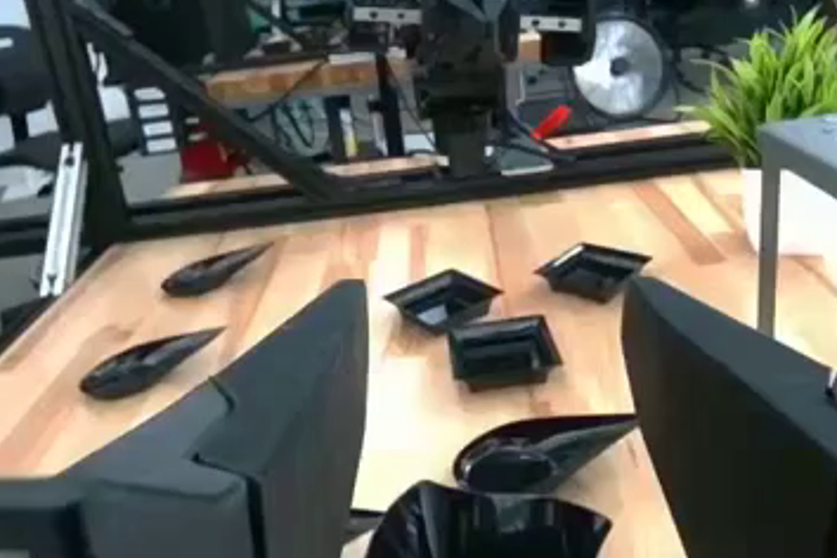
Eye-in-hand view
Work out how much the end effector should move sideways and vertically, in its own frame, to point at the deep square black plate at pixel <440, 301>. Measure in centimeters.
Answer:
Left: 1.1 centimetres, then down: 20.6 centimetres.
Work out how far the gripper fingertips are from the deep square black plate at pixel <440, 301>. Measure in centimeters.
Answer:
43.0 centimetres.
